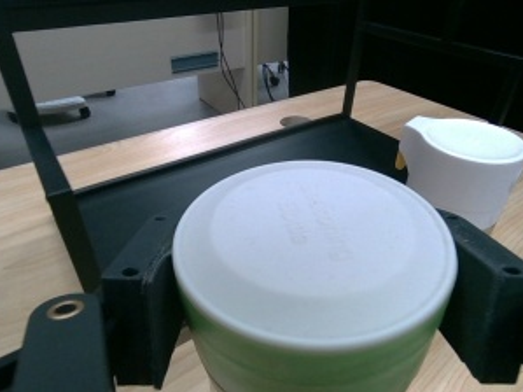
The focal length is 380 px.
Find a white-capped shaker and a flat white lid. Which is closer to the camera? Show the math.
White-capped shaker: at (466, 167), depth ≈ 22.3 cm
Flat white lid: at (315, 252), depth ≈ 6.6 cm
Comparison: 6.6 < 22.3
Closer to the camera: flat white lid
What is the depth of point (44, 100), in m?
1.50
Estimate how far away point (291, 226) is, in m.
0.07
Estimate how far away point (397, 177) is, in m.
0.44
